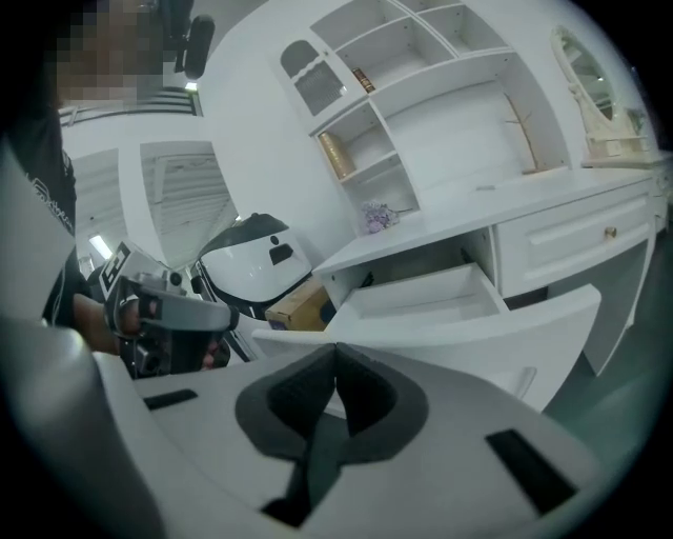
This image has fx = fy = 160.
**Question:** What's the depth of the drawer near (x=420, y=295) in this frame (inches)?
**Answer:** 14.9

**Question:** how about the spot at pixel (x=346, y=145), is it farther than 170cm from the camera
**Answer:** No.

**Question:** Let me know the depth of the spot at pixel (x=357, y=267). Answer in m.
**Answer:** 0.568

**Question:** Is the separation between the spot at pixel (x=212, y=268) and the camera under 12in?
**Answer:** No.

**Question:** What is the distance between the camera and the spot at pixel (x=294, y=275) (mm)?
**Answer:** 839

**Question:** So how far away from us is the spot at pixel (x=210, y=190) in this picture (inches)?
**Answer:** 93.5

